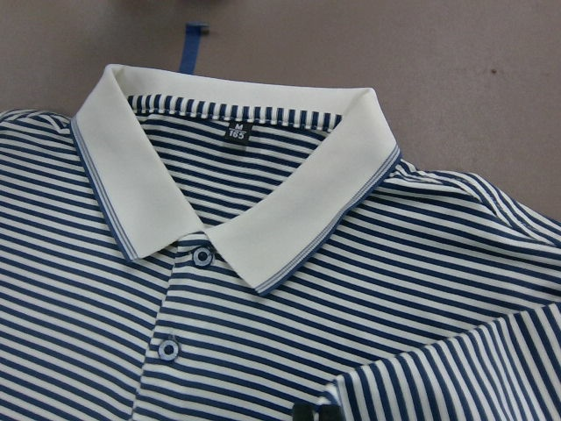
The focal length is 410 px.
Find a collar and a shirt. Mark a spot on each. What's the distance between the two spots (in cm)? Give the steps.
Collar: at (266, 243), depth ≈ 21.8 cm
Shirt: at (226, 249), depth ≈ 21.8 cm
Gap in the image plane ≈ 2.1 cm
Depth gap = 21.8 - 21.8 = 0.0 cm
Total distance = √(gap in the image plane² + depth gap²) = √(2.1² + 0.0²) = 2.1 cm
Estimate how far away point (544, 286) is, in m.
0.202
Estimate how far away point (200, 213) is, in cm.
23.1
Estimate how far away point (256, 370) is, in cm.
20.4
